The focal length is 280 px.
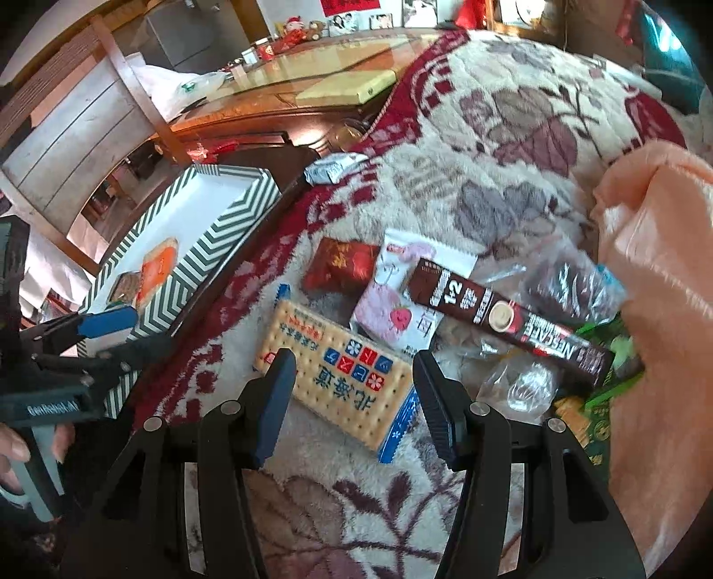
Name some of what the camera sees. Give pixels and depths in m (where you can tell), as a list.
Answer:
- red packet (341, 263): 0.192 m
- smoother peach fleece (660, 250)
- coffee stick box (504, 321): 0.137 m
- blanket (513, 147): 0.278 m
- cracker pack (334, 370): 0.159 m

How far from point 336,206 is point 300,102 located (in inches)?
15.09

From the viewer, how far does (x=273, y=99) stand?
1.650ft

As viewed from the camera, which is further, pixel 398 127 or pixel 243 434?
pixel 398 127

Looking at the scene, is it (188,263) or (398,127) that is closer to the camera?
(188,263)

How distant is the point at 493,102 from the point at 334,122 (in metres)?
0.363

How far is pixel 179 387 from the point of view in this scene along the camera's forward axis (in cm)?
21.9

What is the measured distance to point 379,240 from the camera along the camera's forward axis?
0.236m

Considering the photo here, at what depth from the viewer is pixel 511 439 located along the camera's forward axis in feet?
0.212

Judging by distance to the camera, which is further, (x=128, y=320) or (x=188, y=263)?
(x=188, y=263)

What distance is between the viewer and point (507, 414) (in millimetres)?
131

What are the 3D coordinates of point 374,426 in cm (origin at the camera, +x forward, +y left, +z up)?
(14.3, -1.2, -7.6)

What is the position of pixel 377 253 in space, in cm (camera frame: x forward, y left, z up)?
(20.0, -1.8, 2.8)

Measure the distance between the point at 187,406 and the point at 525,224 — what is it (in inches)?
14.16

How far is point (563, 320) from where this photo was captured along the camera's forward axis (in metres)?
0.127

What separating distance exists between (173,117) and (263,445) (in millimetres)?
1382

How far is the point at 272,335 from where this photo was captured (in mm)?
182

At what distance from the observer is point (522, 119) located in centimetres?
25.2
